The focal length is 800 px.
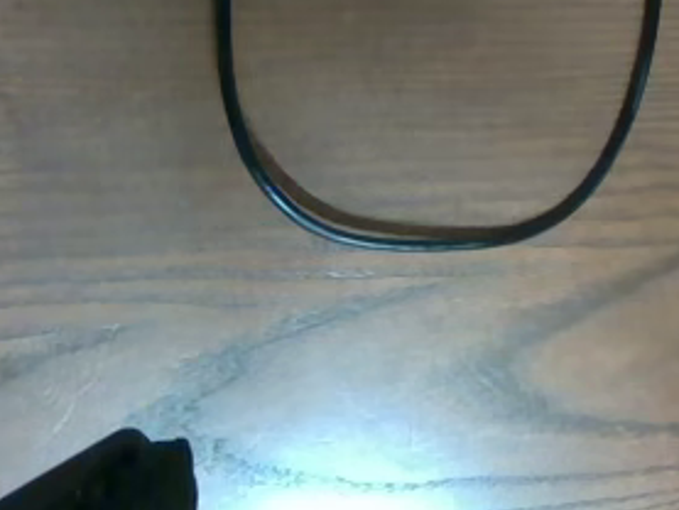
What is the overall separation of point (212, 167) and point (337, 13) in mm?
69

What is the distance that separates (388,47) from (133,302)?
123 mm

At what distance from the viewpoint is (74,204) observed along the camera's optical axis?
27.9cm

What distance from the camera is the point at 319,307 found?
288 millimetres

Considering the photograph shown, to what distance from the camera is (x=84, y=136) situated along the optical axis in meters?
0.277

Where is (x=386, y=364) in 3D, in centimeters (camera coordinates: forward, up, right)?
(29.2, -3.9, 1.8)

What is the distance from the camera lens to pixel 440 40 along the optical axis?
0.940 feet

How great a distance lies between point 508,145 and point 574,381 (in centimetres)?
9.4

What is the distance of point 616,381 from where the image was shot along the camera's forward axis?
301 mm

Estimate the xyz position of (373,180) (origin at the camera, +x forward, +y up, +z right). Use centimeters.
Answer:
(28.7, 2.7, 1.3)

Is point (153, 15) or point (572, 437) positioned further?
point (572, 437)

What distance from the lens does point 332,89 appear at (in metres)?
0.284

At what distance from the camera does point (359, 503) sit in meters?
0.294

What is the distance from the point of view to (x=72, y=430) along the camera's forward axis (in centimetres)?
28.3

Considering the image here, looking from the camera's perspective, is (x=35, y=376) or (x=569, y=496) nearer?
(x=35, y=376)

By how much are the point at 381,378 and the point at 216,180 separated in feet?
0.295

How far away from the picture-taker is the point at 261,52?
28.1 cm

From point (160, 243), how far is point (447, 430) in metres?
0.120

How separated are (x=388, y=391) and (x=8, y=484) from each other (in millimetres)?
123

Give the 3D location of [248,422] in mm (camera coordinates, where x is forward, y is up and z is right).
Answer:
(288, -57, -29)
